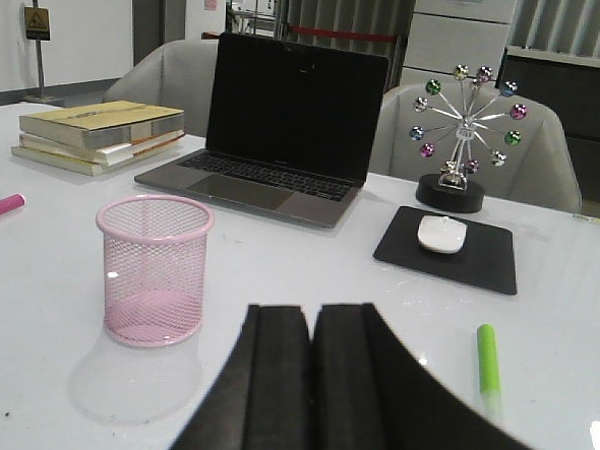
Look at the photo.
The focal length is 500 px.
Please report the distance between the lens and the holder at (155, 269). 377 mm from the camera.
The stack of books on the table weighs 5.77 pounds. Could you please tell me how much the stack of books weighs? 5.77 pounds
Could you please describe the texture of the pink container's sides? The sides are a fine, see-through mesh.
The spot at pixel (518, 337) is how far from the camera? About 482 mm.
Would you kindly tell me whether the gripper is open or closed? The gripper looks closed, with its two dark fingers nearly together.
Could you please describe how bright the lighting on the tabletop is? Bright and fairly even
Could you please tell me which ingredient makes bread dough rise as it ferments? Yeast
